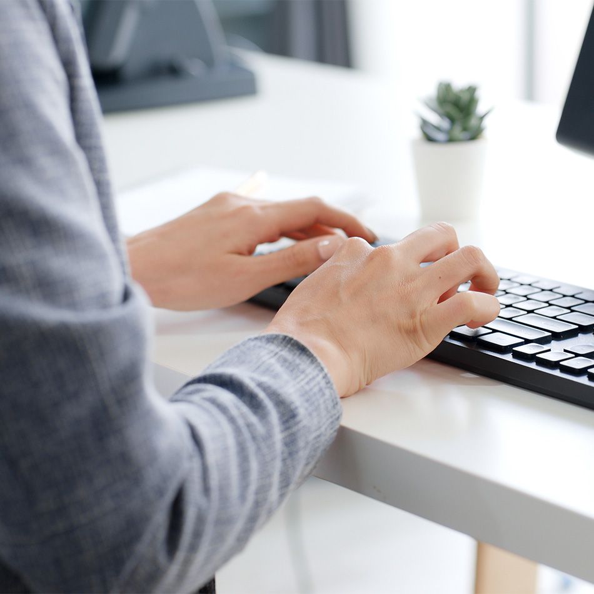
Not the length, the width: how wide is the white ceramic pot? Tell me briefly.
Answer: That'd be about 7 cm.
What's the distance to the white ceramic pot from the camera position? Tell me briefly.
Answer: It's roughly 116 cm from the lens.
